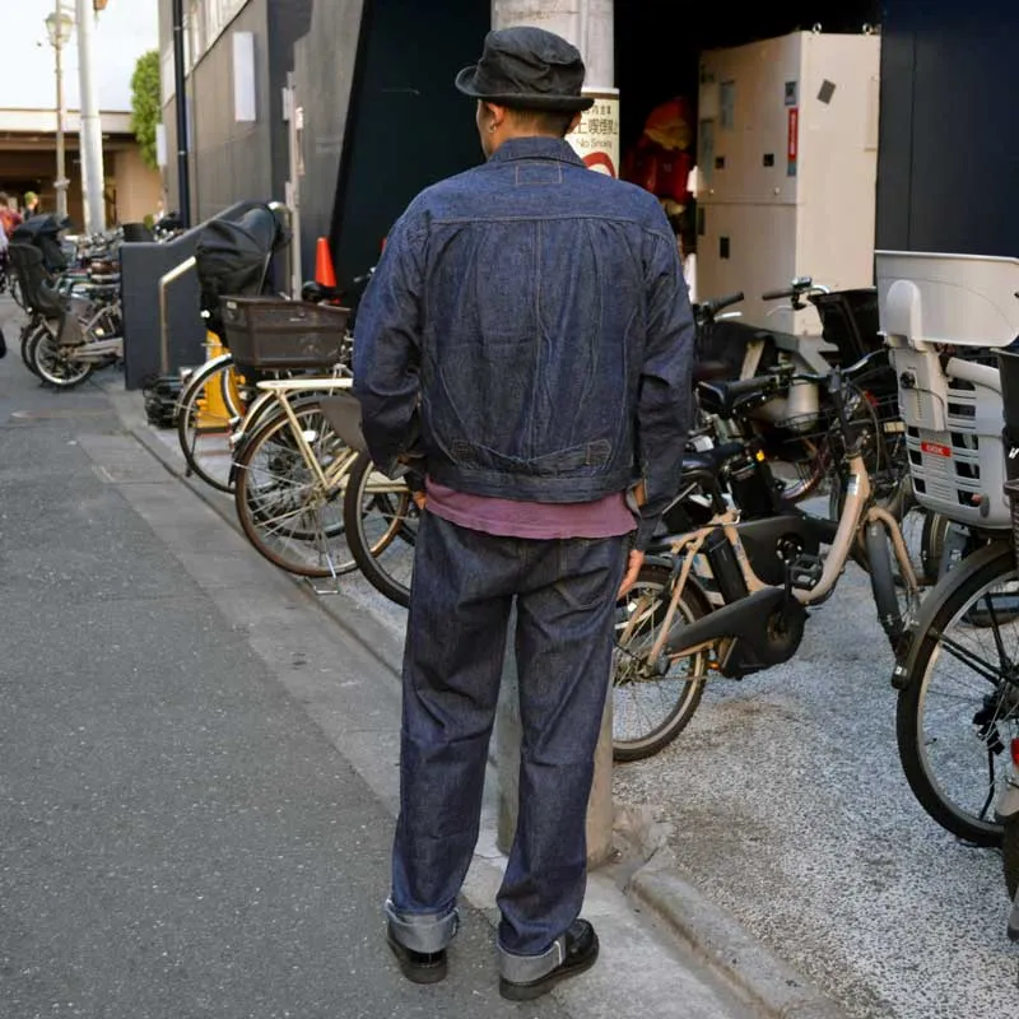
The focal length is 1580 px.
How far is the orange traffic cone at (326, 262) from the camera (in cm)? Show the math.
Edges: (323, 236), (325, 288)
True size ≈ 36.1 cm
Size in pixels = √((325 − 323)² + (288 − 236)²) = 52 px
Depth = focal length × true size / size in pixels = 1580 × 36.1 / 52 = 1096.9 cm
